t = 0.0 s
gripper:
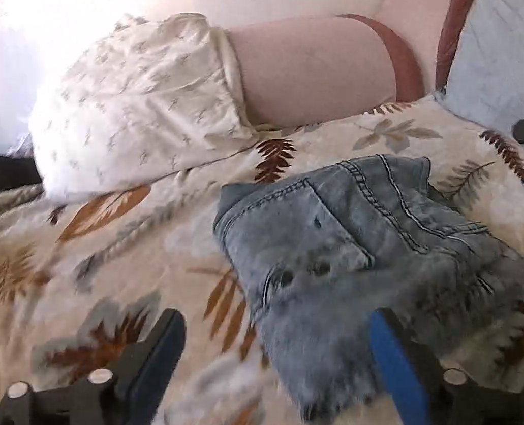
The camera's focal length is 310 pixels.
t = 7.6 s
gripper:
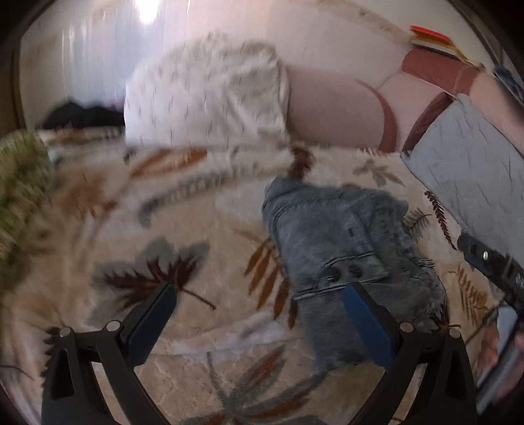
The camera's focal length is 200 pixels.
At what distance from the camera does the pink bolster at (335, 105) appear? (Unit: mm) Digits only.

459

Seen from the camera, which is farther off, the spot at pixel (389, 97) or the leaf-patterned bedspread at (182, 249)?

spot at pixel (389, 97)

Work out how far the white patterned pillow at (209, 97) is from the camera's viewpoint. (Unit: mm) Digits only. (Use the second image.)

328

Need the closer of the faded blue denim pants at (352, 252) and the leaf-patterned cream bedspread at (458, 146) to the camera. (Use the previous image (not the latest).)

faded blue denim pants

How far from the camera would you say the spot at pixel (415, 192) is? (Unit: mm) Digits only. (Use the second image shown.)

401

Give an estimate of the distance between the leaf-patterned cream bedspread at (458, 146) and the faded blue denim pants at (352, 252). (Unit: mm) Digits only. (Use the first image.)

366

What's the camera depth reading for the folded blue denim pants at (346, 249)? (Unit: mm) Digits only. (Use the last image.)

178

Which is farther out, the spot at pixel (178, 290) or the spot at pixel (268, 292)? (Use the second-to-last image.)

spot at pixel (178, 290)

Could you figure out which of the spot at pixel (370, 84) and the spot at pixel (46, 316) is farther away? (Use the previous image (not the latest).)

spot at pixel (370, 84)

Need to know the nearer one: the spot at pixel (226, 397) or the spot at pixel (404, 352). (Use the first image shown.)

spot at pixel (404, 352)

